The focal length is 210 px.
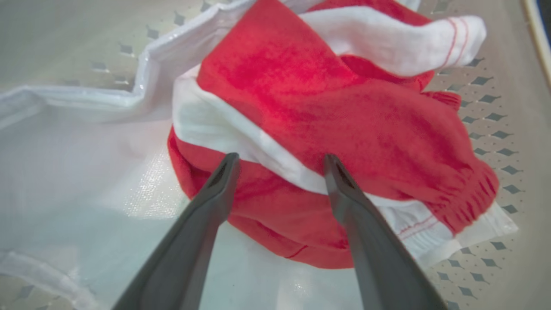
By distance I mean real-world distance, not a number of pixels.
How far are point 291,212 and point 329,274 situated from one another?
3.78 inches

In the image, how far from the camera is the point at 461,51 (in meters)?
0.091

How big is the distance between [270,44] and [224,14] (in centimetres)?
2.4

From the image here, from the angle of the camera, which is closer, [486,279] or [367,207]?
[367,207]

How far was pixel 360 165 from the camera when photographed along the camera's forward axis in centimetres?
10.6

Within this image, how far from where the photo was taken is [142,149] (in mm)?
118

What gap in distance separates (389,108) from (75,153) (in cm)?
14.7

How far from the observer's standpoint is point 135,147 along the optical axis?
114 mm

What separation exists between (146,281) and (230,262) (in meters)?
0.106

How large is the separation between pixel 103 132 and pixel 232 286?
12.4 centimetres

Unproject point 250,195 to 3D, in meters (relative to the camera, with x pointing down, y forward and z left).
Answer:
(0.025, 0.114, 0.014)

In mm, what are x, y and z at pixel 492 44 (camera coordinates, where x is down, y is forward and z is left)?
(-57, 110, -119)

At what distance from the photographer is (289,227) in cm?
11.6

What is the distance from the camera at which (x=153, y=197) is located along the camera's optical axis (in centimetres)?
13.3

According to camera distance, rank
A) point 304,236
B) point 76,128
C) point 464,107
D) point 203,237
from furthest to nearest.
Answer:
point 464,107
point 304,236
point 76,128
point 203,237

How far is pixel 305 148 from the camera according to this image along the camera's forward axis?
0.105 m

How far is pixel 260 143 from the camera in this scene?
0.330 ft

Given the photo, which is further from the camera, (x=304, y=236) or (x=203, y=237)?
(x=304, y=236)

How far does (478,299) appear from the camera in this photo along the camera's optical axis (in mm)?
122

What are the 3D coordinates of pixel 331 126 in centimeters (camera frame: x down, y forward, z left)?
(-1.1, 10.3, -2.7)

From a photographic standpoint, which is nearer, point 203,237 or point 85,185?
point 203,237

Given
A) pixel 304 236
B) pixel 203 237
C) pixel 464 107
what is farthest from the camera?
pixel 464 107

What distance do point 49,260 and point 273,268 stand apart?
13.0 cm
